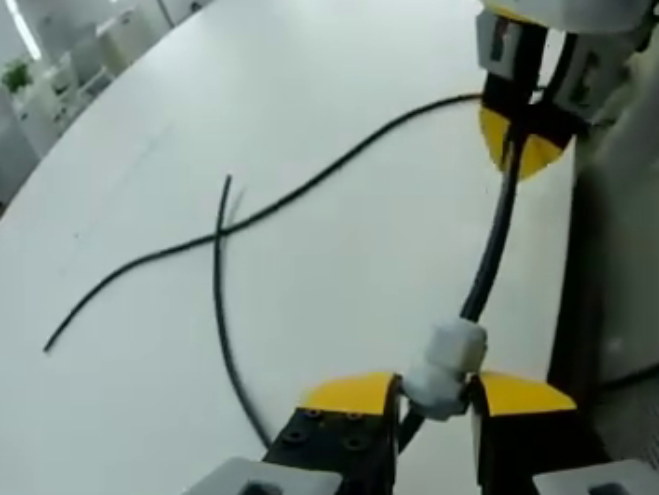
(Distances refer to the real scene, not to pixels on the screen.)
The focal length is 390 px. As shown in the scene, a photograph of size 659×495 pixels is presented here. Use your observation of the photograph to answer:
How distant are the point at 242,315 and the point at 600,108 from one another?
10.98 inches

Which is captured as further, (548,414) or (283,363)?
(283,363)

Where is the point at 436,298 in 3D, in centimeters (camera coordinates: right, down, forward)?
(6.9, 3.5, 25.2)

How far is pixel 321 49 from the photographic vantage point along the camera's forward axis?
1.796 feet

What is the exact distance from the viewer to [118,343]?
34.3 centimetres

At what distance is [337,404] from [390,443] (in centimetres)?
1.8

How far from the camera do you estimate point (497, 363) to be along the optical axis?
0.211 m

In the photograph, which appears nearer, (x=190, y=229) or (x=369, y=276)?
(x=369, y=276)

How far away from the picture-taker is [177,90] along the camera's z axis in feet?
2.192

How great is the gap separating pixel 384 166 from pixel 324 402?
27.2cm

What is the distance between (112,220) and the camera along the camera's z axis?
1.563ft

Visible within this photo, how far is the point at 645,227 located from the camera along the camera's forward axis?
0.206m

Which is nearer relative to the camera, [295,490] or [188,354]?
[295,490]

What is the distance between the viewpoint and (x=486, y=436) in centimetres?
8.0

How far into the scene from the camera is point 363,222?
1.031 feet

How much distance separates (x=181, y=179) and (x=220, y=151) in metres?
0.060

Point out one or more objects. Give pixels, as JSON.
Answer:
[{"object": "white cable gland", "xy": [445, 356]}]

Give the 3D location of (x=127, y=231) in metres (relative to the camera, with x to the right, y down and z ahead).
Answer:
(-0.254, -0.011, 0.445)
